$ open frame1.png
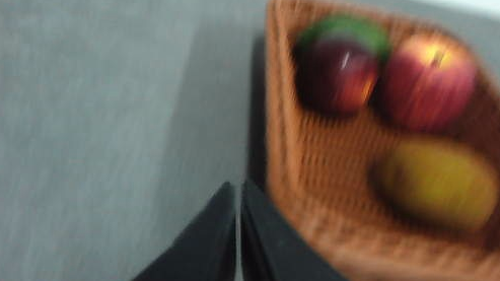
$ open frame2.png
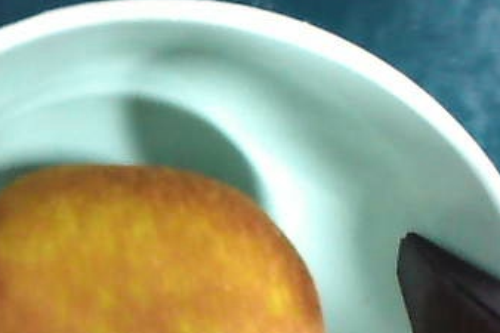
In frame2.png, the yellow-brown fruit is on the left.
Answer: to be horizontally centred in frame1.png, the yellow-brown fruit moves left.
